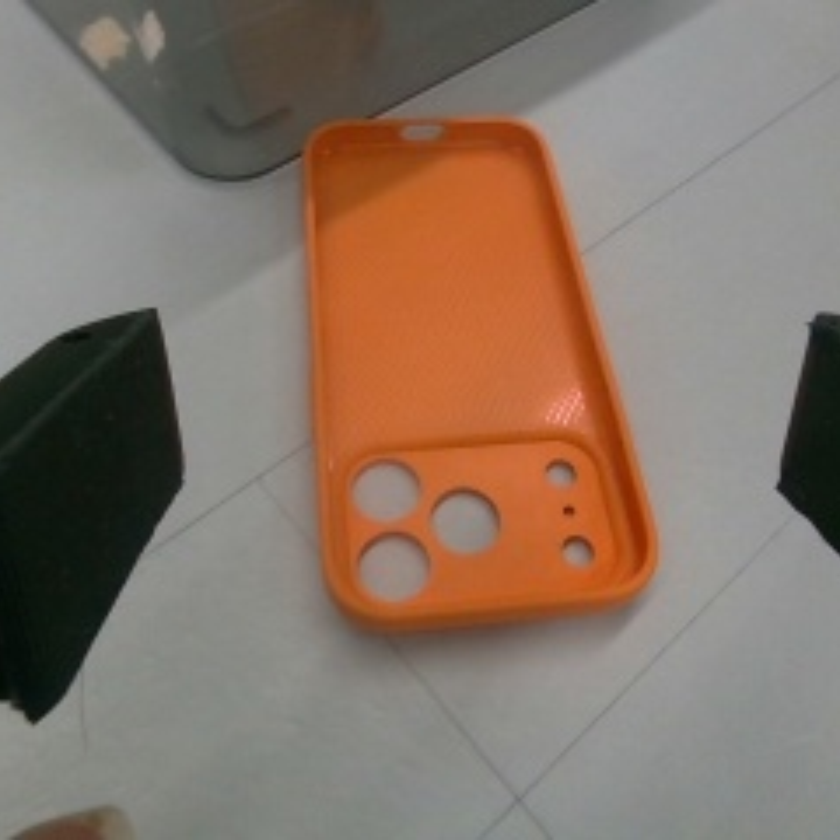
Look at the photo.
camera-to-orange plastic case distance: 200 mm.
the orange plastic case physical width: 76 mm.
